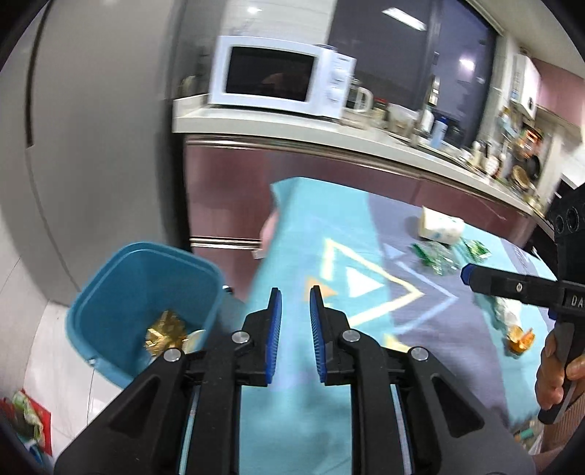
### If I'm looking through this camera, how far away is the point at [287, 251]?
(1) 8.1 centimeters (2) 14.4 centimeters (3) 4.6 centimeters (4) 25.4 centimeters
(4)

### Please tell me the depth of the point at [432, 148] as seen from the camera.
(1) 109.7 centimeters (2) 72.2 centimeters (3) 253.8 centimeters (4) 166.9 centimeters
(1)

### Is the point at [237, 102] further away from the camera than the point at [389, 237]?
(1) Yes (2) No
(1)

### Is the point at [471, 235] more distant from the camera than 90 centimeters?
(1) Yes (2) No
(2)

